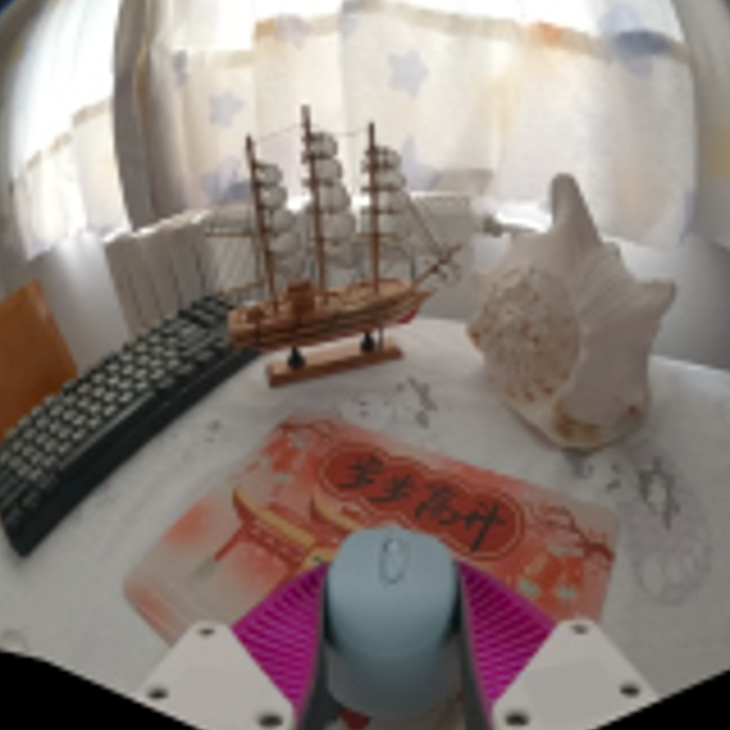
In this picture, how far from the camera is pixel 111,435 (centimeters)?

About 27.2 centimeters.

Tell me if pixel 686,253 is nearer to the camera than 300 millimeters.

No.

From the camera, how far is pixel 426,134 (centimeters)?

About 52.5 centimeters.

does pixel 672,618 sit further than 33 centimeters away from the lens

No.

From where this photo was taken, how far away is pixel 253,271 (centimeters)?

About 30.2 centimeters.

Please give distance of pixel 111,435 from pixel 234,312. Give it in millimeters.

About 146 millimeters.

